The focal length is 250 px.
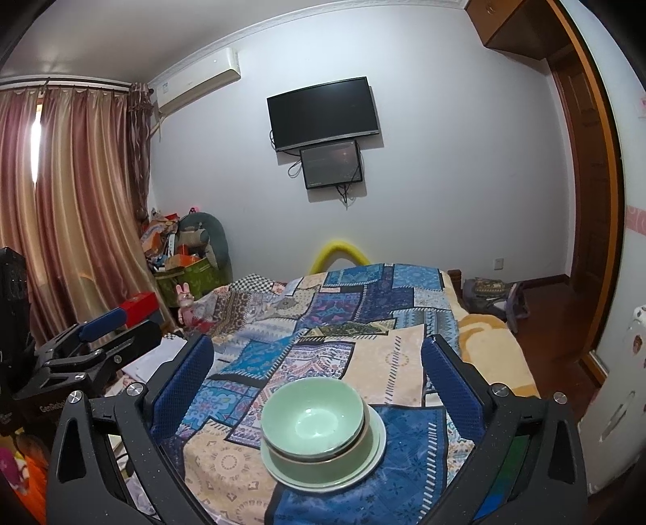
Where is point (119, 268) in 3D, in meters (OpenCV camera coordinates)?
(-1.444, -0.002, 1.418)

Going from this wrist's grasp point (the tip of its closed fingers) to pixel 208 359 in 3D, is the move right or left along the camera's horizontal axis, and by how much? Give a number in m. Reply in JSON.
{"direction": "left", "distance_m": 0.053}

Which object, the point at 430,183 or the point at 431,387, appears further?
the point at 430,183

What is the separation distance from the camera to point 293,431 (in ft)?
1.003

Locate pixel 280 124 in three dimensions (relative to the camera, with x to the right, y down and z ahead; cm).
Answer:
(-23.7, -97.4, 148.1)

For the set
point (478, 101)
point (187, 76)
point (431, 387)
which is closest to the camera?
point (431, 387)

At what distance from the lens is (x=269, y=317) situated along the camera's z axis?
2.875ft

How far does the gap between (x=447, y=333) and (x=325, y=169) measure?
4.305 feet

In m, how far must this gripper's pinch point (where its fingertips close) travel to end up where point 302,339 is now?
0.532

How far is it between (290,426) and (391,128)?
1.674 meters

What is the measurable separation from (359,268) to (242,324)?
1.931 ft

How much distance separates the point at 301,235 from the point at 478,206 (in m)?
1.296

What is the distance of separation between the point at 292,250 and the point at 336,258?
33.5cm

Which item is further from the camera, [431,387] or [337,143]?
[337,143]

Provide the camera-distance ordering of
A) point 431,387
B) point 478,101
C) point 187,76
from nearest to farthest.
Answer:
point 431,387, point 478,101, point 187,76

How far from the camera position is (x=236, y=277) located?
200.4cm

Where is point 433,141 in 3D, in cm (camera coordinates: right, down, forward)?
(77.8, -84.3, 136.5)

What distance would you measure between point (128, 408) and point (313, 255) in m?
1.759

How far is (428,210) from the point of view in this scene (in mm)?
1530

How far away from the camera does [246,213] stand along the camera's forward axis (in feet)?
5.957

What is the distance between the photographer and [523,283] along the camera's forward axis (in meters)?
1.493

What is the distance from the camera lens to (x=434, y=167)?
56.11 inches

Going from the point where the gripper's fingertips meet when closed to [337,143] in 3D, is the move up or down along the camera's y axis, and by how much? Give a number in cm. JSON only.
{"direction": "up", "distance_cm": 83.9}

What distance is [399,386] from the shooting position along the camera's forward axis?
1.307 ft

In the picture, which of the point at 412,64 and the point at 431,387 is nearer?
the point at 431,387

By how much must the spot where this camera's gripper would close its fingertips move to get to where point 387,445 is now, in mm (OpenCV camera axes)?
(104, 223, 158)

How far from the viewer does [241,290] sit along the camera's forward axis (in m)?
1.200
